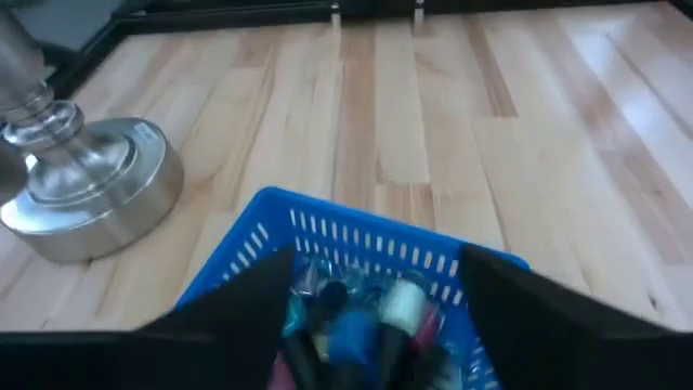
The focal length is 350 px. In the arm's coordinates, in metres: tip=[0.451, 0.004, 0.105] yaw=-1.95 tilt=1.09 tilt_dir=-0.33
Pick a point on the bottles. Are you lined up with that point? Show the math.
Bottles: pixel (363, 319)
Spot straight below the gripper: (387, 350)
Error right in the image ≈ -0.011 m
Error up in the image ≈ 0.014 m
Image right, in the arm's axes = (cos(yaw), sin(yaw)) = (cos(-1.95), sin(-1.95)) = (-0.370, -0.929)
Image up, in the arm's axes = (-sin(yaw), cos(yaw)) = (0.929, -0.370)
Move = error right × image right + error up × image up = -0.011 × (-0.370, -0.929) + 0.014 × (0.929, -0.370) = (0.017, 0.005) m
Target = tip + move = (0.451, 0.004) + (0.017, 0.005) = (0.468, 0.009) m
Length of the move = √(0.017² + 0.005²) = 0.018 m
Lined up (within 0.02 m)? 0.018 < 0.02, so yes
